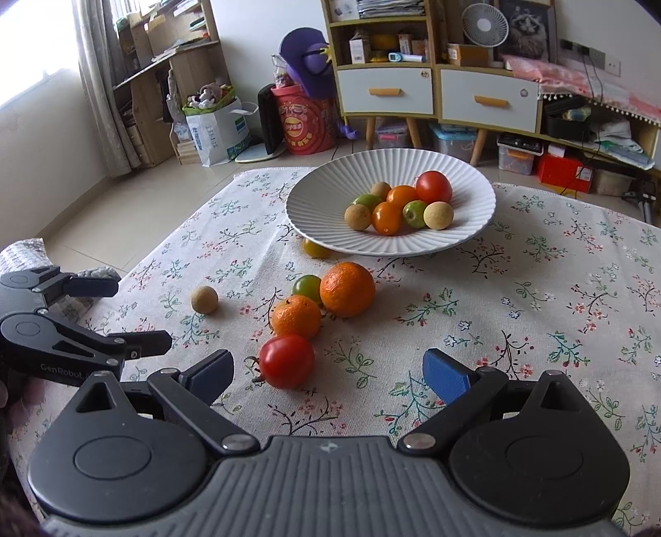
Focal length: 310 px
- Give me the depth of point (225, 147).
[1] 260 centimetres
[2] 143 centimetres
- 2
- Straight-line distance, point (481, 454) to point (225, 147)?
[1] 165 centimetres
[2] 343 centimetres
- 1
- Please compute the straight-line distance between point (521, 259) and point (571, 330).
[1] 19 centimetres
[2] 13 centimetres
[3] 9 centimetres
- 3
